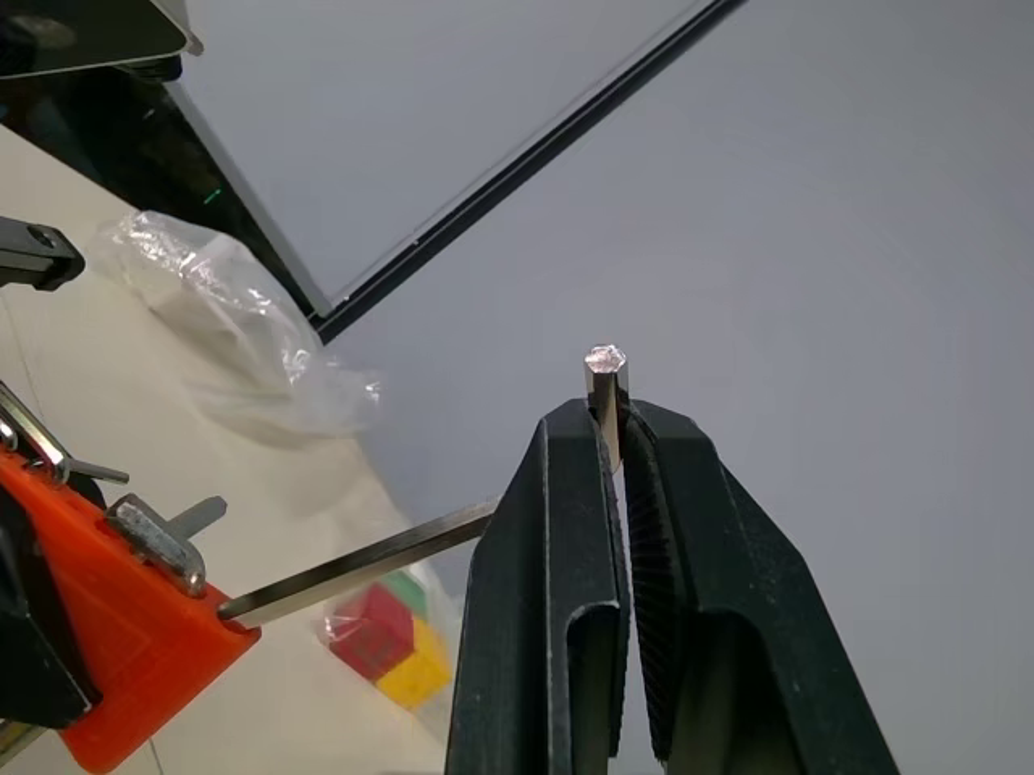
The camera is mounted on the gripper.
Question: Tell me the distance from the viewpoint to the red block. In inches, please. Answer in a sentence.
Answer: The depth of the red block is 15.1 inches.

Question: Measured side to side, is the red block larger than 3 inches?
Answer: no

